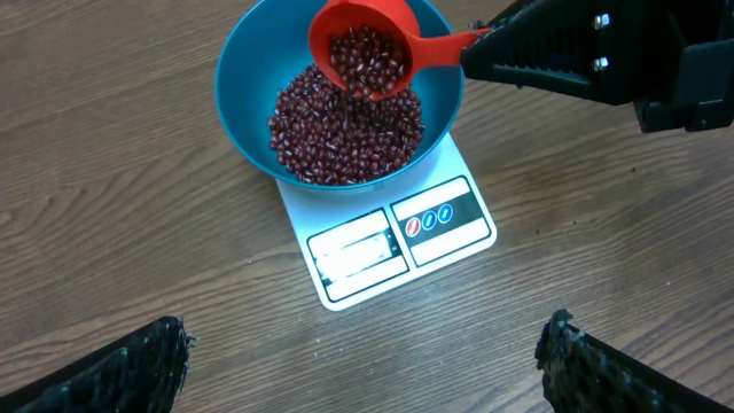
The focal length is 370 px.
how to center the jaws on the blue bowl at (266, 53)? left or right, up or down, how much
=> Left by 7.9 cm, up by 5.3 cm.
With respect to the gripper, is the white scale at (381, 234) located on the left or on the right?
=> Right.
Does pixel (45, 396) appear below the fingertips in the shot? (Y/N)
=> Y.
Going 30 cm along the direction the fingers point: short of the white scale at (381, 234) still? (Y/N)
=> N.
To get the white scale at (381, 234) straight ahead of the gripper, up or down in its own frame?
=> Down.
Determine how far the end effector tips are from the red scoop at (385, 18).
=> 16.2 cm.
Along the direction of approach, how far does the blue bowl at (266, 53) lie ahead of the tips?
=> 24.3 cm.
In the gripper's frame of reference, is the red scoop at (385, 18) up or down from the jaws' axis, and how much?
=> Up by 7.5 cm.
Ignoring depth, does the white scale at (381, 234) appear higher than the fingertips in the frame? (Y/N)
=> Y.
